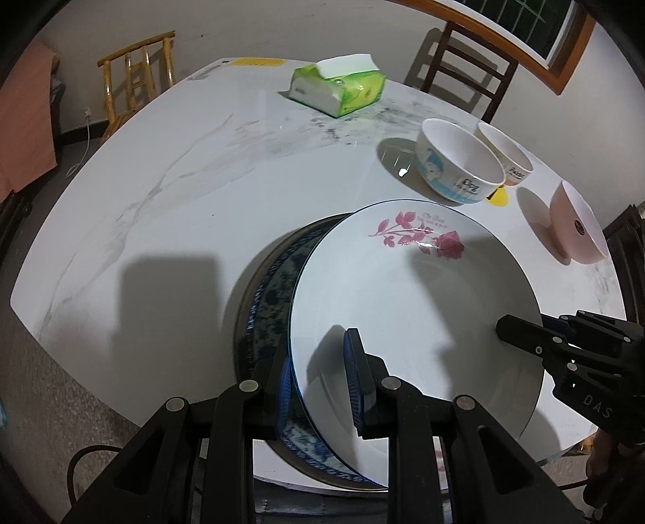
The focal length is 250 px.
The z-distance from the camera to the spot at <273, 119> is 28.6cm.
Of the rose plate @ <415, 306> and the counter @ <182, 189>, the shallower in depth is the rose plate.
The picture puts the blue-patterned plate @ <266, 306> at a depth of 15.2cm.
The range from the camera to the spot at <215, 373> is 15.0cm.
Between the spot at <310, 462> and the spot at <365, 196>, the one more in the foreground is the spot at <310, 462>.
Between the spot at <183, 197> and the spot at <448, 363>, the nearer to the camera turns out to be the spot at <448, 363>.
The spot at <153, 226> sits 19.1cm from the camera.
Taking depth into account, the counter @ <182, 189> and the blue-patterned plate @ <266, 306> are 16.4cm apart.
